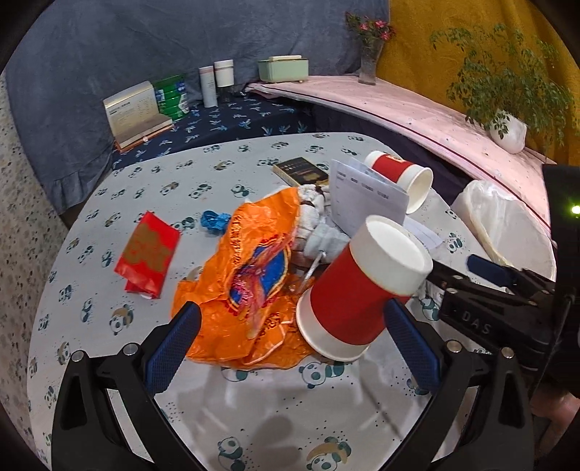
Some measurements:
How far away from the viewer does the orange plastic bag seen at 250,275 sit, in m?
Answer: Approximately 0.176 meters
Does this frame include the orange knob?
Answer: No
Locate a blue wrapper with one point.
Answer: 214,221
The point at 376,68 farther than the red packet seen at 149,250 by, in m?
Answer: Approximately 0.734 meters
